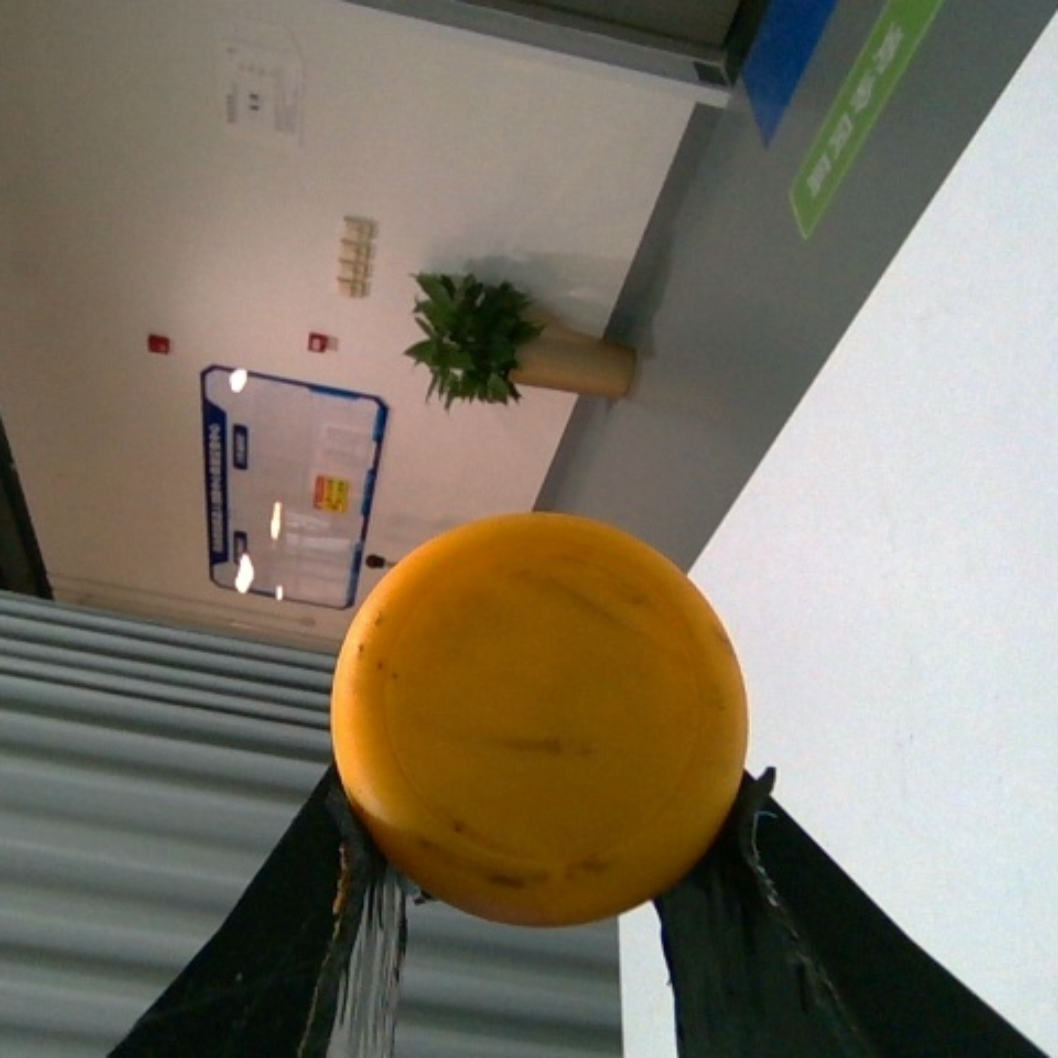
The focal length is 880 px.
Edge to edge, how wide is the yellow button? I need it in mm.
Roughly 38 mm
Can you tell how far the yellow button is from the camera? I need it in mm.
Roughly 76 mm
